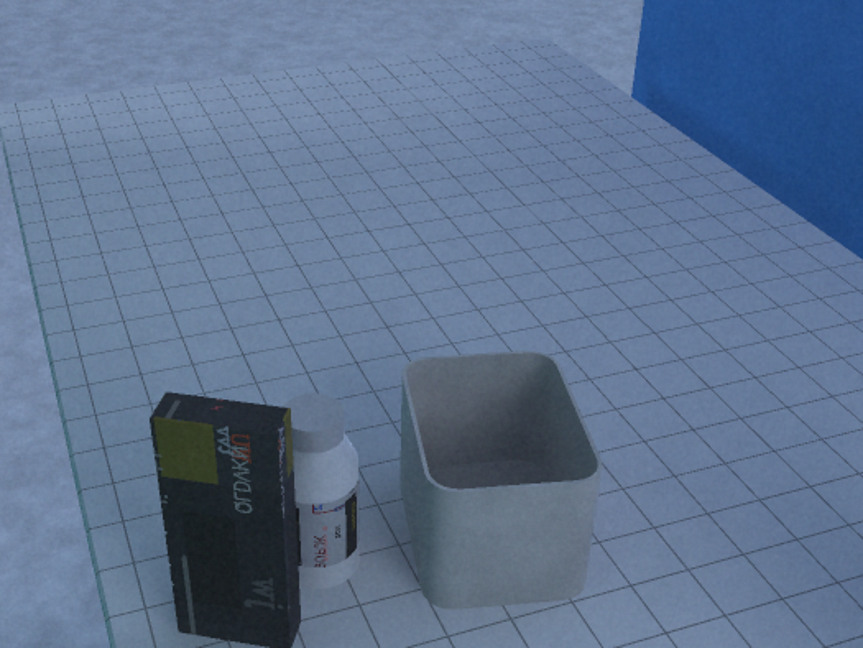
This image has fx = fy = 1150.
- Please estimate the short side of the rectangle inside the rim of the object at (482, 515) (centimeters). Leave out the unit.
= 8.1
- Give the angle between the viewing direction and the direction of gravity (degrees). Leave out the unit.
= 57
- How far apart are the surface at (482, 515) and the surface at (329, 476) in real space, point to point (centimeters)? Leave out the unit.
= 7.4
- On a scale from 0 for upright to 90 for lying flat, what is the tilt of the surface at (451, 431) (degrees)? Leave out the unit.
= 0
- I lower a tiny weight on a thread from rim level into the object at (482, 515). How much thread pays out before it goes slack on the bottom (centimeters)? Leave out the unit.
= 7.4
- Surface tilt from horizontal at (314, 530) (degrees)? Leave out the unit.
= 90
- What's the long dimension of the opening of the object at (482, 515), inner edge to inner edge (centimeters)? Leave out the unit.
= 10.6
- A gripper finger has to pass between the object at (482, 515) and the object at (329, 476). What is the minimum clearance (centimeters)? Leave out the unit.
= 2.8
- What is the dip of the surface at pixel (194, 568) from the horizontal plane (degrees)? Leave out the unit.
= 90
